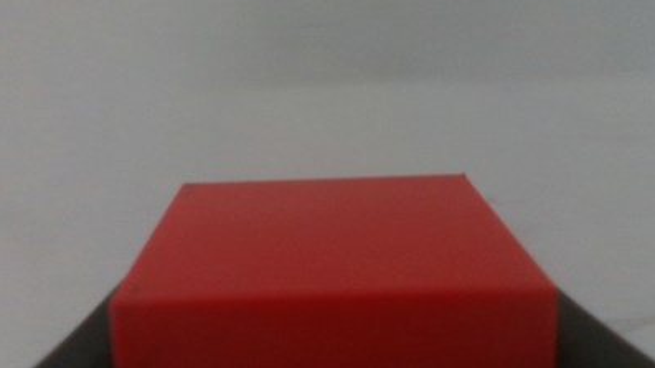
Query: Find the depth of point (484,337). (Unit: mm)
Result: It's 103 mm away.
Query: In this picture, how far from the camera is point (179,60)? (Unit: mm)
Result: Depth: 192 mm.
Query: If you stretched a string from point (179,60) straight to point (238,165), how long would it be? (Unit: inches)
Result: My estimate is 1.2 in.
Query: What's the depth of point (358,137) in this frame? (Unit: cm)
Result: The camera is 19.8 cm from point (358,137).
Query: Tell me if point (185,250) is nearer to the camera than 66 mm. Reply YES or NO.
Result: NO
